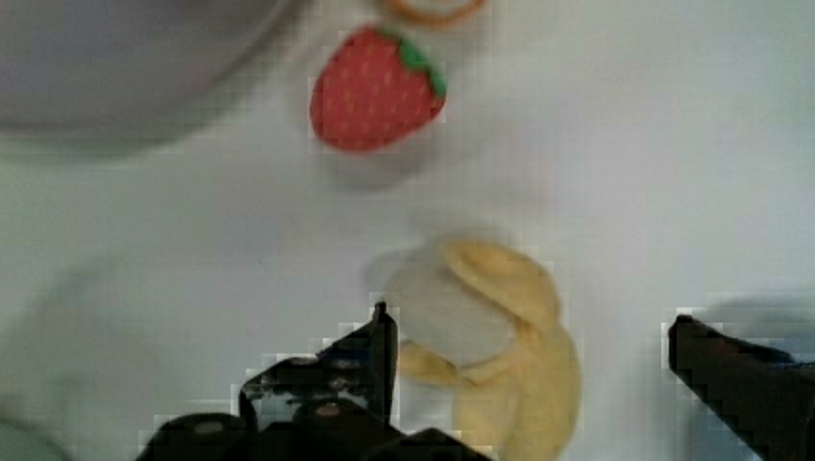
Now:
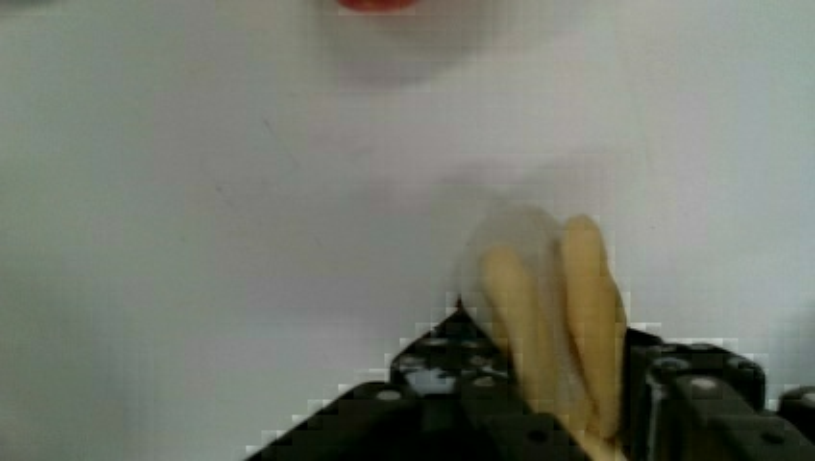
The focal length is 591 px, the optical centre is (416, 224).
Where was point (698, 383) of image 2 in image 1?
on the gripper
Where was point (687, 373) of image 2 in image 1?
on the gripper
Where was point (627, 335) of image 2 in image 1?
on the gripper
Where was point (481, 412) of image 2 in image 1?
on the gripper
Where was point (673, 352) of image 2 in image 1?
on the gripper
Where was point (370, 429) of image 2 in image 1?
on the gripper
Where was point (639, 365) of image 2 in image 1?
on the gripper
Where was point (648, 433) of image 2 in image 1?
on the gripper
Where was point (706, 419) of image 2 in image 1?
on the gripper
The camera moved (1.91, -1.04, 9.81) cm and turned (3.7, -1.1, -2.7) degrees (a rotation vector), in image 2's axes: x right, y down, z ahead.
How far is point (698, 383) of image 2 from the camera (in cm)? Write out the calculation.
Same point in image 1: it moves with the camera, so can't triangulate
Depth ≈ 11.6 cm
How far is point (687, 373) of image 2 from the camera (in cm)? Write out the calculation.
Same point in image 1: it moves with the camera, so can't triangulate
Depth ≈ 12.1 cm
